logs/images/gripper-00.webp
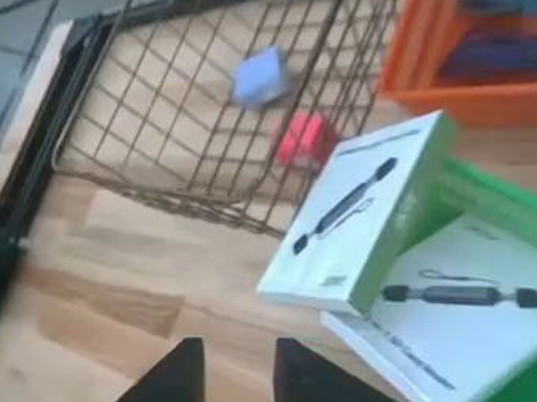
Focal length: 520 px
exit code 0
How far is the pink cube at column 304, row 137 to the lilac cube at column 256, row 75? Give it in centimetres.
Roughly 9.6 cm in a straight line.
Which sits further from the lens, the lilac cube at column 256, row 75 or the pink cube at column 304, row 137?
The lilac cube, it's more distant.
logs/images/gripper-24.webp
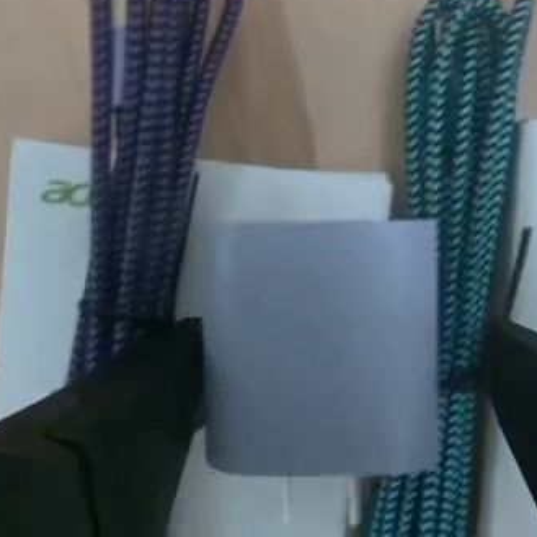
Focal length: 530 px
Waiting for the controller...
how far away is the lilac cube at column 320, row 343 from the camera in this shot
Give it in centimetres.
Roughly 9.4 cm.
